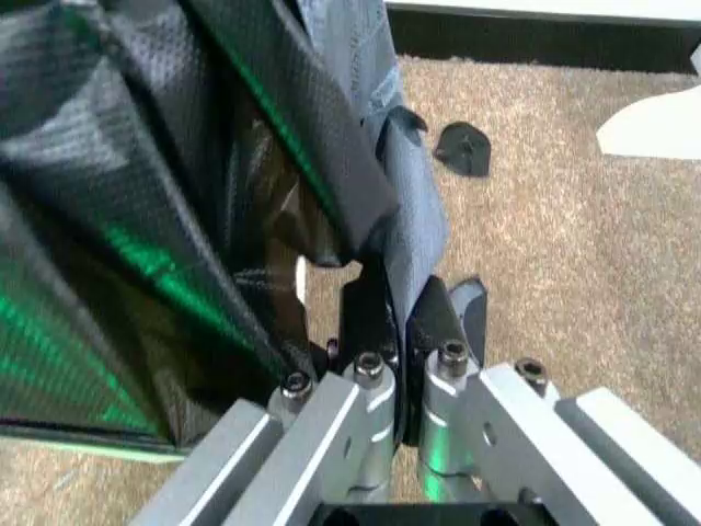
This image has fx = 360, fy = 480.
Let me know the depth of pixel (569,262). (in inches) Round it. Roughly 14 in from the viewpoint.
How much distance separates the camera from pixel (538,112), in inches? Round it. That's 17 in.
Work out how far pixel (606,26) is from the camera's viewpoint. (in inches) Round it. Approximately 17 in.
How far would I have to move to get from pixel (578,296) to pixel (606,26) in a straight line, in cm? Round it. About 28 cm apart.
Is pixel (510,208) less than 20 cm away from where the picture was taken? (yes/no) no
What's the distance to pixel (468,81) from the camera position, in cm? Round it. 46 cm.
